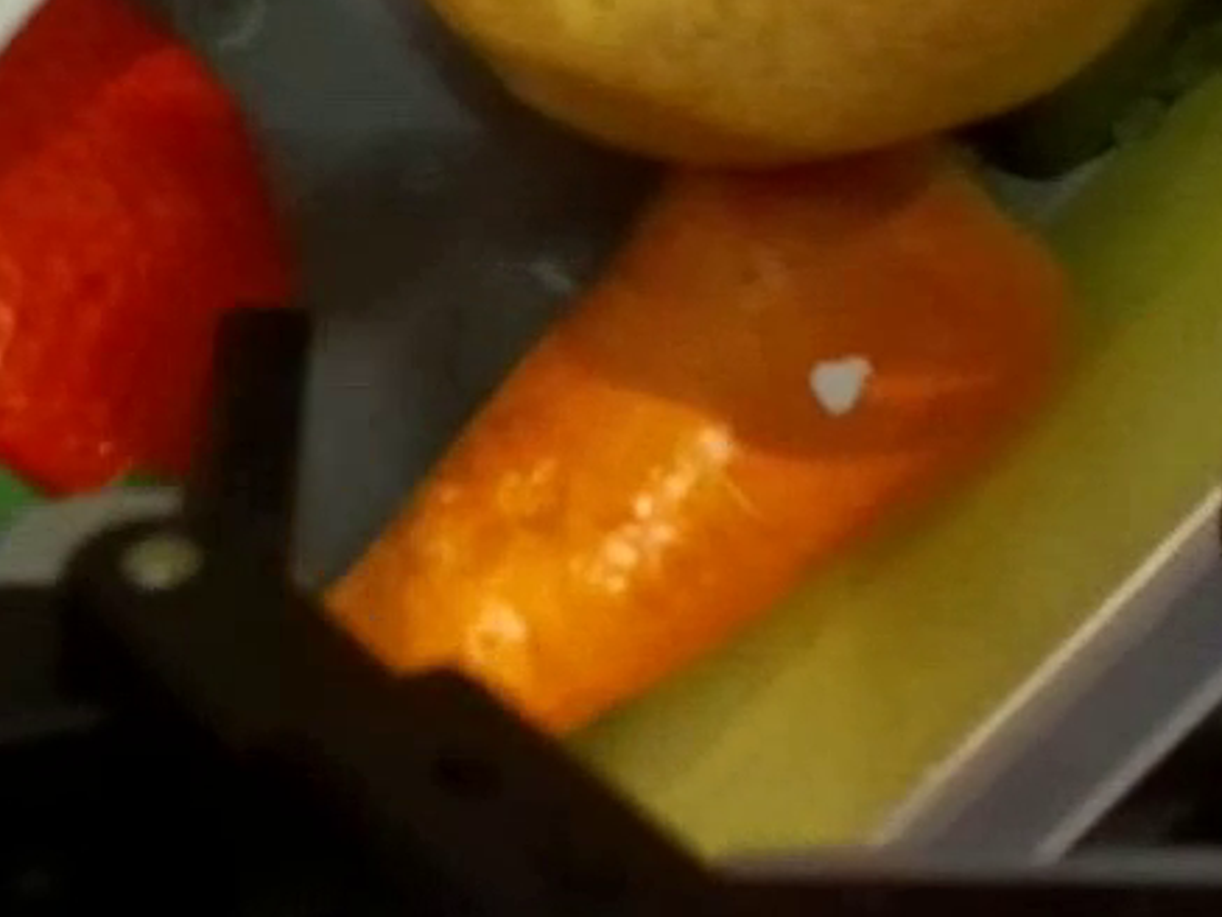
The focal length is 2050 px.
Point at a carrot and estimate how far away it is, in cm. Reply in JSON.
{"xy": [703, 445], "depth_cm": 18.2}
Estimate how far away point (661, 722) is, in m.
0.202
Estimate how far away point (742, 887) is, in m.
0.088
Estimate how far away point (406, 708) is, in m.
0.098
